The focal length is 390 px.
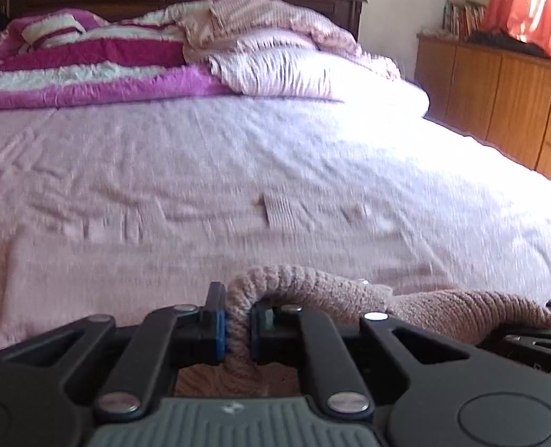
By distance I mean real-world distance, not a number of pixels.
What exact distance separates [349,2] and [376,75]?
951mm

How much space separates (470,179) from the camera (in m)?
0.762

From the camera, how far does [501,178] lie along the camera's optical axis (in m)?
0.795

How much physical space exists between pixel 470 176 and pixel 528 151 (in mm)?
1147

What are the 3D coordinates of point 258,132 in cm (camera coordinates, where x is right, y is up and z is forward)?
(-3.8, 21.6, 91.4)

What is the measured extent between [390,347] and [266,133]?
2.827 feet

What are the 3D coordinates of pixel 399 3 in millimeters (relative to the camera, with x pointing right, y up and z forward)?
(847, 1396, 2167)

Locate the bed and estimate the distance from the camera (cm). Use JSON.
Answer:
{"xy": [175, 166], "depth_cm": 64.8}

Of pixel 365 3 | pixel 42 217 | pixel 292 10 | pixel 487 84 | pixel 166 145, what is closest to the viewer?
pixel 42 217

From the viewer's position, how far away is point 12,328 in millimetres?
247

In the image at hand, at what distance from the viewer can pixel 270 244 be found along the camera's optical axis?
0.414 metres

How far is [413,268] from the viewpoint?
15.79 inches

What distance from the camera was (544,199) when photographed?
27.85 inches

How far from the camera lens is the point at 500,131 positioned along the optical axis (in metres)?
1.737

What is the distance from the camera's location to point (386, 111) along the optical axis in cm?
136.8

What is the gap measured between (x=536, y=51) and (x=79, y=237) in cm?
207.0

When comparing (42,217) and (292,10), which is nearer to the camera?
(42,217)

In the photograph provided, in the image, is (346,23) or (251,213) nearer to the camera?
(251,213)
